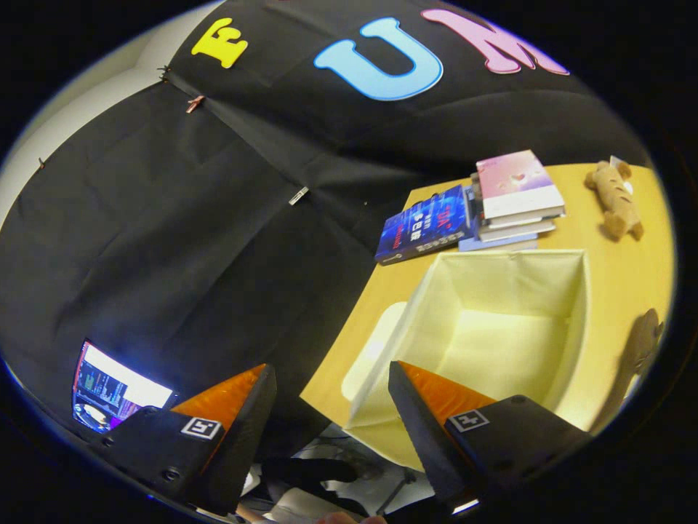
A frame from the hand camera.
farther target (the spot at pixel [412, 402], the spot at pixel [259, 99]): The spot at pixel [259, 99]
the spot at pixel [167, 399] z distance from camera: 0.49 m
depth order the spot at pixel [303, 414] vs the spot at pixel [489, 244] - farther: The spot at pixel [303, 414]
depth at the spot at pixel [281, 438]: 0.77 m
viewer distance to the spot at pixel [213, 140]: 0.73 m
